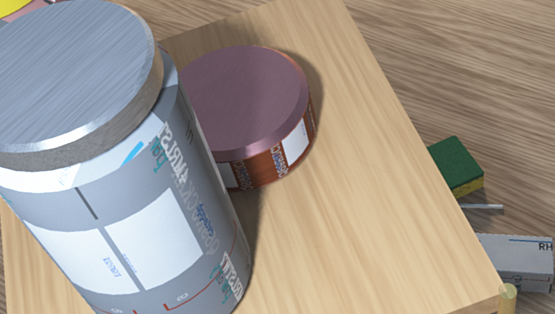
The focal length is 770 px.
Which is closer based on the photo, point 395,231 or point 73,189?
point 73,189

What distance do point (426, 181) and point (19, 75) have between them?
215 millimetres

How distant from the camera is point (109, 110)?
0.849ft

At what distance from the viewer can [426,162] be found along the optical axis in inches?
16.13

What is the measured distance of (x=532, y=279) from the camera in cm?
79.5

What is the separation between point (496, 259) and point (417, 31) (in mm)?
403

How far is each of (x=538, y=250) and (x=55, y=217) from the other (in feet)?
2.071

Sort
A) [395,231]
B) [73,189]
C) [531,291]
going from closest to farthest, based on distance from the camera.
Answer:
[73,189]
[395,231]
[531,291]

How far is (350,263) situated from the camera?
381mm

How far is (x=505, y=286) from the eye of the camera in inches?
14.07

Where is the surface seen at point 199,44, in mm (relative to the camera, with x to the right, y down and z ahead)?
(-50, -73, 502)

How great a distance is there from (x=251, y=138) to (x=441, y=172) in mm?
542

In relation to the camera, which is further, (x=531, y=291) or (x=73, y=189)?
(x=531, y=291)

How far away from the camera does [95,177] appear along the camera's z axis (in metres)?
0.267

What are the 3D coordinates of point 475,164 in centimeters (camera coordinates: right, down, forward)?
(23.0, 0.8, 89.6)

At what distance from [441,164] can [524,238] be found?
14.0 cm

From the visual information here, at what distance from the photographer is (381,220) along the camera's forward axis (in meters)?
0.393

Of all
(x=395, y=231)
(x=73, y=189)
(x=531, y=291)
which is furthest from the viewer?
(x=531, y=291)

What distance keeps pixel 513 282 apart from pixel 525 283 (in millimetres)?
12

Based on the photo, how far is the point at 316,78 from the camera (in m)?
0.463

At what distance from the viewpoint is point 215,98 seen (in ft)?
1.376

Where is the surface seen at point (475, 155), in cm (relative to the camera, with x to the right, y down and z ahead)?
(24.1, -0.2, 93.8)

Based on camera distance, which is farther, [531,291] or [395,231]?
[531,291]
